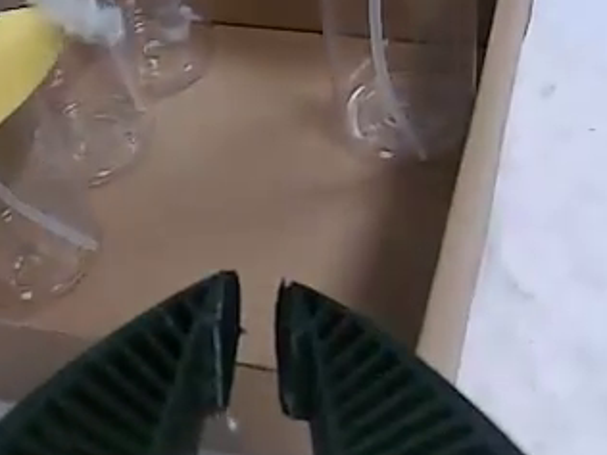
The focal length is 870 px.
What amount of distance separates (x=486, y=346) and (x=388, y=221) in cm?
4.6

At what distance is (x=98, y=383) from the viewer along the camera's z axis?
0.349ft

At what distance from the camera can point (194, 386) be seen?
0.117 m

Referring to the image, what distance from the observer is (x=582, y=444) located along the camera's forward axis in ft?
0.702

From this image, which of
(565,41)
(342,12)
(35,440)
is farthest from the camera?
(565,41)

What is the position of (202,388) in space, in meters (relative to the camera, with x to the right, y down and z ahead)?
(-0.014, 0.022, 0.121)

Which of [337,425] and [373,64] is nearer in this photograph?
[337,425]

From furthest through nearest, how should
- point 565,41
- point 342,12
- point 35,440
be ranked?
point 565,41
point 342,12
point 35,440

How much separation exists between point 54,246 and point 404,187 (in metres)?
0.104

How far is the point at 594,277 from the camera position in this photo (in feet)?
0.785

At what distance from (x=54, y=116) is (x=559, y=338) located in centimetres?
15.5

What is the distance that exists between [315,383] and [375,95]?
140 mm

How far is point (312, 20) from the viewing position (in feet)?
1.000

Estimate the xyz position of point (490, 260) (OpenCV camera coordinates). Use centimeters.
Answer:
(5.2, 0.9, 24.7)

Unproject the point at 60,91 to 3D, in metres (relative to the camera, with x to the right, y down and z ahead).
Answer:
(-0.072, -0.040, 0.254)

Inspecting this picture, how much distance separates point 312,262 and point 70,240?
72 millimetres

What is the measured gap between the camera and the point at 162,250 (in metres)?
0.260

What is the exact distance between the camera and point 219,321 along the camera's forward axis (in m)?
0.126

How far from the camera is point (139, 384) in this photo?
0.353ft

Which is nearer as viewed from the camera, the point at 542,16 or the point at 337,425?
the point at 337,425

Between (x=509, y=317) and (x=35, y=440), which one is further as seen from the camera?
(x=509, y=317)

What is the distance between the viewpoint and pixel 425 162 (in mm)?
264
